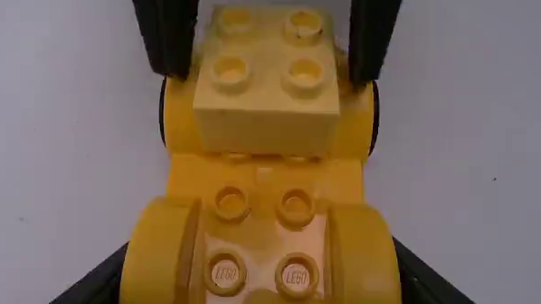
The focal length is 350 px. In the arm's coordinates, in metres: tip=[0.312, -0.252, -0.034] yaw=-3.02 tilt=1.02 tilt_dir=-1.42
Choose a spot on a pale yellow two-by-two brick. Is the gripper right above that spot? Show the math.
Pale yellow two-by-two brick: pixel (267, 124)
Going straight down, the gripper lands at: (261, 254)
Offset right in the image ~ 0.004 m
Offset up in the image ~ 0.025 m
Image right, in the arm's axes = (cos(yaw), sin(yaw)) = (cos(-3.02), sin(-3.02)) = (-0.993, -0.121)
Image up, in the arm's axes = (-sin(yaw), cos(yaw)) = (0.121, -0.993)
Move = offset right * image right + offset up * image up = 0.004 * (-0.993, -0.121) + 0.025 * (0.121, -0.993) = (-0.001, -0.025) m
Target = tip + move = (0.312, -0.252) + (-0.001, -0.025) = (0.311, -0.277) m
Length of the move = sqrt((-0.001)**2 + (-0.025)**2) = 0.025 m
Lined up (within 0.02 m)? 0.025 >= 0.02, so no
